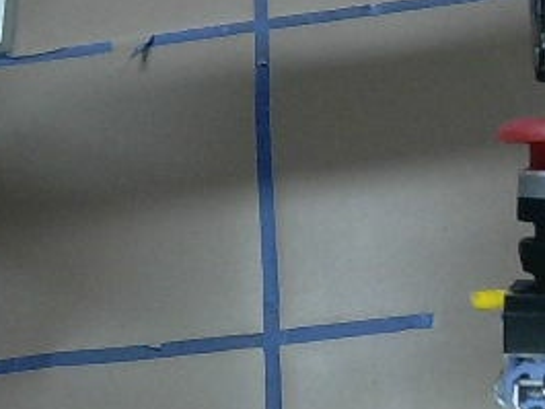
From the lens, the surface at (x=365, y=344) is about 58 centimeters away.
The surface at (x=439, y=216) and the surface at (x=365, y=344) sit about 10 centimeters from each other.
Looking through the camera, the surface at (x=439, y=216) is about 61 centimeters away.
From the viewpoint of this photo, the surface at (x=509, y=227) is 59 centimeters away.
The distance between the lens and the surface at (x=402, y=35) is 68 centimeters.
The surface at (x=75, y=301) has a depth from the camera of 65 centimeters.
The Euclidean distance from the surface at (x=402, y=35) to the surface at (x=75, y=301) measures 29 centimeters.
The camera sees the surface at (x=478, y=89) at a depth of 65 centimeters.
